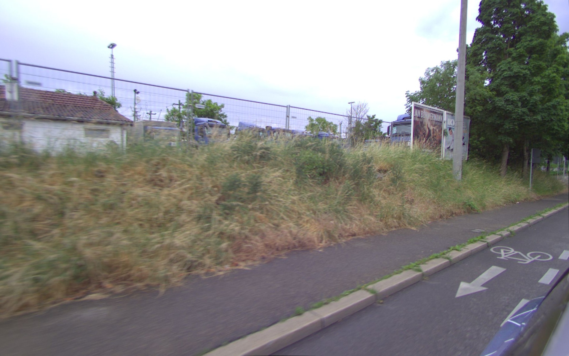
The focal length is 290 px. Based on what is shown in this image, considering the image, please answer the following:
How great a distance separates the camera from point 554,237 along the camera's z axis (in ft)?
24.0

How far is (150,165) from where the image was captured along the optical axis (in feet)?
19.7

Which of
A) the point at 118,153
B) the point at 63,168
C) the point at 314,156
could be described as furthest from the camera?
the point at 314,156

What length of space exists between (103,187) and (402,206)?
22.4ft

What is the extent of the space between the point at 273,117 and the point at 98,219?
5.71 metres

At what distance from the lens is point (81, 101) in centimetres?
2085

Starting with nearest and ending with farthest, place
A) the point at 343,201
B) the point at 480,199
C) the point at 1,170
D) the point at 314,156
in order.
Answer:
1. the point at 1,170
2. the point at 343,201
3. the point at 314,156
4. the point at 480,199

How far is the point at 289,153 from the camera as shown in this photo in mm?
9052

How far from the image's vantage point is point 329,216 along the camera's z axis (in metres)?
6.37

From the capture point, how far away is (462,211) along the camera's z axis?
1040 centimetres

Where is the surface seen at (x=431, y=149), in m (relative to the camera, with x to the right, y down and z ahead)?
(7.01, -1.12, 13.67)

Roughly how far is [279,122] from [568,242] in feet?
26.4

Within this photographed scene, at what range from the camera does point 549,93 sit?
17782 millimetres

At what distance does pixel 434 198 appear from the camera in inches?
416

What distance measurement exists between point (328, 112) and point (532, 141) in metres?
27.4

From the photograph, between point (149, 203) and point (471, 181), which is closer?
point (149, 203)

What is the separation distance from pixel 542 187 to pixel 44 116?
32.5 metres

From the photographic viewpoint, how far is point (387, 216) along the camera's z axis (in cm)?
736

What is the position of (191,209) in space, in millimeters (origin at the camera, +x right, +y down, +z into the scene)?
(-1538, 586, 5094)

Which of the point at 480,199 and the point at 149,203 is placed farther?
the point at 480,199

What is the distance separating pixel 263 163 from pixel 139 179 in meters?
3.90

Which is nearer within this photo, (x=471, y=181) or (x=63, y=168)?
(x=63, y=168)

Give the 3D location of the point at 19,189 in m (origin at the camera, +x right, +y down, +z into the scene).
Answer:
(-3.81, 0.21, 4.30)
